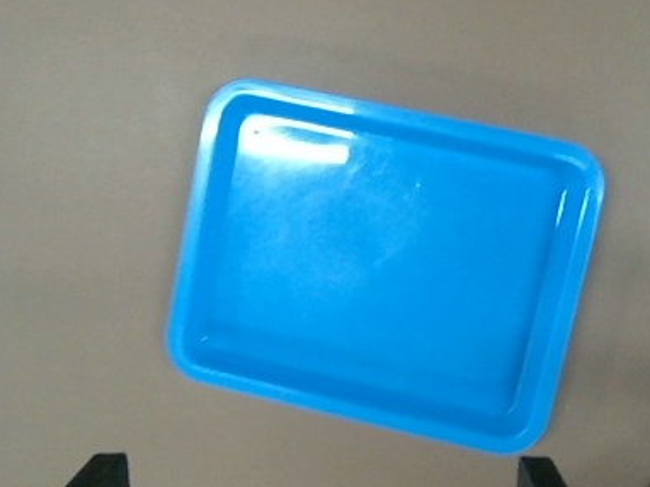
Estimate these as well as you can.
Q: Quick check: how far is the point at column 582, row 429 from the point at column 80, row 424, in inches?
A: It's about 18.1 inches.
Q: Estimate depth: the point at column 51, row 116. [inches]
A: The depth is 24.0 inches.
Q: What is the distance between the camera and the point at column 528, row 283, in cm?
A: Estimated at 55.6 centimeters.
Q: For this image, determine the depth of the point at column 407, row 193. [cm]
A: 56.5 centimeters, roughly.
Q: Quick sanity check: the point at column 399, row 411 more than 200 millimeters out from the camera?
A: Yes
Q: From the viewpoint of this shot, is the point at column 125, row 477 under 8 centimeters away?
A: No
